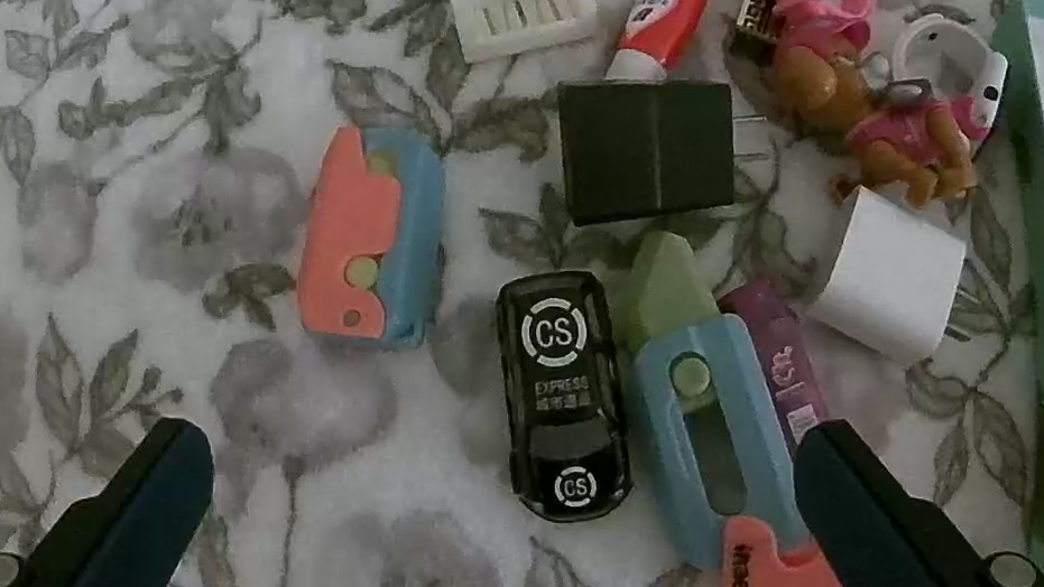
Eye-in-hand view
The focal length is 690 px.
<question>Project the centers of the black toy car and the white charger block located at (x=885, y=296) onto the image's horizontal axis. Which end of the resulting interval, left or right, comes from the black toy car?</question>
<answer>left</answer>
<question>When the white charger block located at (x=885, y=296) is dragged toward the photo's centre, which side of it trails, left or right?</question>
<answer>right</answer>
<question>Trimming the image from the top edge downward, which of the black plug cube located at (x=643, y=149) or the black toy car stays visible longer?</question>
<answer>the black toy car</answer>
